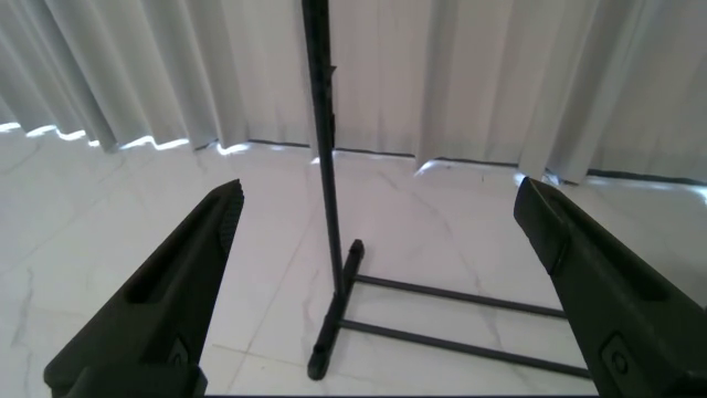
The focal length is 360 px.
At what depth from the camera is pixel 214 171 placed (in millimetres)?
1403

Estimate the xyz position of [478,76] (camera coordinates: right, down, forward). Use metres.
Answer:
(0.420, -0.410, 1.195)

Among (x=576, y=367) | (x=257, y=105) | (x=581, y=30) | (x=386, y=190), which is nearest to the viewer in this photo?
(x=576, y=367)

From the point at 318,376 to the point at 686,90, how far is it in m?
1.33

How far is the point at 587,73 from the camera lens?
3.528 feet

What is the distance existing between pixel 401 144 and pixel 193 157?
86.1 centimetres

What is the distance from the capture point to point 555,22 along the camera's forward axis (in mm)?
1051

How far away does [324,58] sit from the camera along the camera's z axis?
0.55m

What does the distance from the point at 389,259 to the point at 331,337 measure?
30.0 cm

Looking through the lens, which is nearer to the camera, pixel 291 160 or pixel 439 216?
pixel 439 216

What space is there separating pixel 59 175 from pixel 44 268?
55.5 cm

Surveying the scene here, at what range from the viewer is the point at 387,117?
1.35 m

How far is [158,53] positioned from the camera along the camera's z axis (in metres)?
1.28

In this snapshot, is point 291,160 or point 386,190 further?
point 291,160

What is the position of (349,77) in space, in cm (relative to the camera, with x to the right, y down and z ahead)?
(-1.2, -44.0, 129.5)

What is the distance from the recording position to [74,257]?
1.08 metres

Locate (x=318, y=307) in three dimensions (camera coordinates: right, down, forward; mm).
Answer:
(-87, 275, 909)

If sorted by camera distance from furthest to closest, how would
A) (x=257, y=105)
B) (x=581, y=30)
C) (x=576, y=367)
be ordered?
(x=257, y=105) > (x=581, y=30) > (x=576, y=367)

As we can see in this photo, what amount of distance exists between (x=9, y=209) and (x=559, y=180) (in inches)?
77.80

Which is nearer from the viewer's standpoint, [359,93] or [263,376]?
[263,376]

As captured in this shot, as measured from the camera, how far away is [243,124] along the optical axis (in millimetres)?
1507

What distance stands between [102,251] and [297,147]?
787 mm

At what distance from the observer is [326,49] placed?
0.55m
